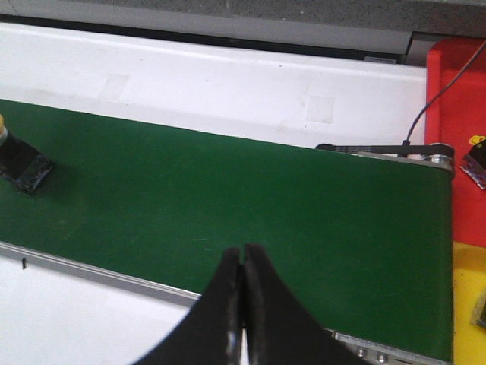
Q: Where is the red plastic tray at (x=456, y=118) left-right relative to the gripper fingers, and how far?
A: right by 9.2 inches
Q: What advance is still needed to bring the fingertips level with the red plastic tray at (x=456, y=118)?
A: 12.5 inches
